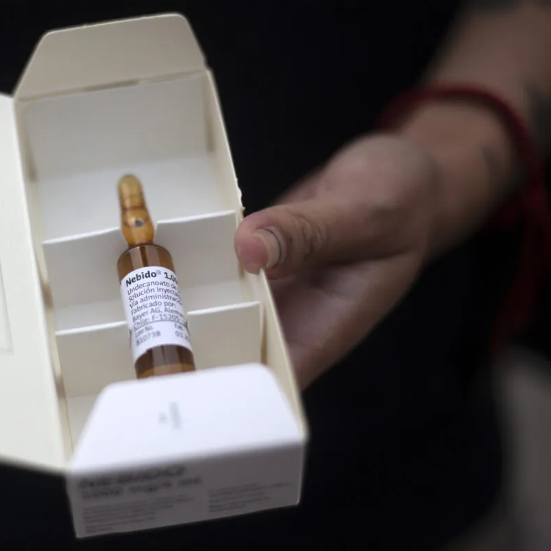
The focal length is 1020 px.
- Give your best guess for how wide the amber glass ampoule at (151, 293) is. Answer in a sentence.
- From the image, the width of the amber glass ampoule at (151, 293) is estimated at 1.7 cm.
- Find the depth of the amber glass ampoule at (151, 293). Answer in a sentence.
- The depth of the amber glass ampoule at (151, 293) is 31.1 cm.
